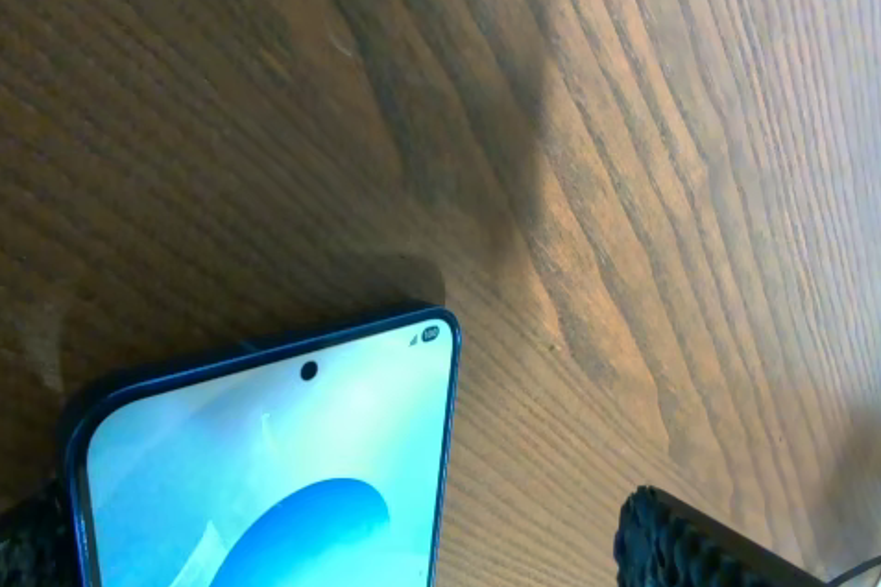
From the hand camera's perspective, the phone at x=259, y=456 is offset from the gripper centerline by 9 millimeters up.
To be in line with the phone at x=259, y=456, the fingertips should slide 14 millimeters left.
